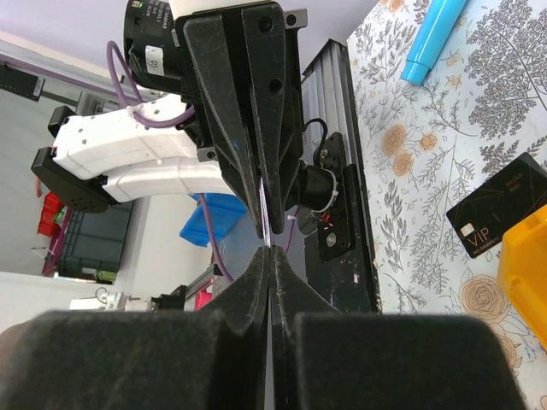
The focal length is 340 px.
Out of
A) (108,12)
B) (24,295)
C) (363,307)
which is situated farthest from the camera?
(24,295)

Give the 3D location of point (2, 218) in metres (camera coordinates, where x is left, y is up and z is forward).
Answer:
(1.807, -0.065, 2.201)

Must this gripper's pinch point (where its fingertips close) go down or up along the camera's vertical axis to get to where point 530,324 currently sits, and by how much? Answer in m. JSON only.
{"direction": "down", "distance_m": 0.055}

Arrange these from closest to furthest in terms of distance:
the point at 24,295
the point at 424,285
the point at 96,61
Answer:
the point at 424,285 → the point at 96,61 → the point at 24,295

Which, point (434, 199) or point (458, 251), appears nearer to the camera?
point (458, 251)

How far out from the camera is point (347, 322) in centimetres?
3.3

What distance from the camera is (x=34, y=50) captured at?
0.635 metres

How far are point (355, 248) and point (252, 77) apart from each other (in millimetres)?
307

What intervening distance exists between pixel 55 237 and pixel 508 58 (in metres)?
2.555

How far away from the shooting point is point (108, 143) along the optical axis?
1.203ft

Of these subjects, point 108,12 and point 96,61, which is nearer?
point 108,12

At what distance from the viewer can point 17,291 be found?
195.0cm

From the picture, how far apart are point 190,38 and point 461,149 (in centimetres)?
27.8

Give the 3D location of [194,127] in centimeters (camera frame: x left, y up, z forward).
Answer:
(7.8, 7.9, 32.7)

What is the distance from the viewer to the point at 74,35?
24.28 inches

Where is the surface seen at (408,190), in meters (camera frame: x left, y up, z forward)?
(-0.152, 0.020, 0.379)

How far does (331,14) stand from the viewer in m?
0.576

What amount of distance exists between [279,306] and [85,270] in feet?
7.865

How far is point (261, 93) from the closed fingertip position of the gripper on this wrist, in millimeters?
89

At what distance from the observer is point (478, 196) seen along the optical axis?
0.990 ft

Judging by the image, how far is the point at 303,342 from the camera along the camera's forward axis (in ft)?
0.106

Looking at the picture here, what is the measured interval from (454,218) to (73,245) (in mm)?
2323

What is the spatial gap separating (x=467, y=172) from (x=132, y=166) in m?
0.383

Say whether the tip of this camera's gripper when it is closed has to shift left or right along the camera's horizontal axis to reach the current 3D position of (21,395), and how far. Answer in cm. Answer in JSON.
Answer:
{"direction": "left", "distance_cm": 2.1}

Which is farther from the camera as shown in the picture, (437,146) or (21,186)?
(21,186)

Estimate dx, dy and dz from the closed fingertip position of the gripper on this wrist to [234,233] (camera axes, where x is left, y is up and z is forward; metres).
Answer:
(0.099, -0.044, 0.709)

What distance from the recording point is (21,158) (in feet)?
7.879
